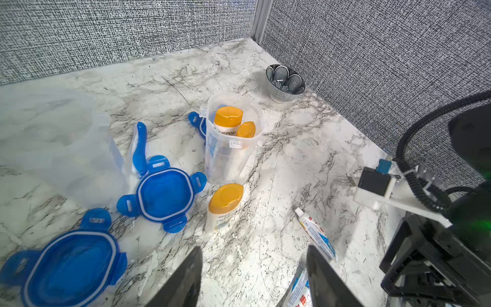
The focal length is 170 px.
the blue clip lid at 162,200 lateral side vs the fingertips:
left
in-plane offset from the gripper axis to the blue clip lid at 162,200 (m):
0.138 to the left / 0.091 down
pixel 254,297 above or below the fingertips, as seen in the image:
below
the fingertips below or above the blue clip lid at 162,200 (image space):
below
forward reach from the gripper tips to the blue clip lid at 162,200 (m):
0.147
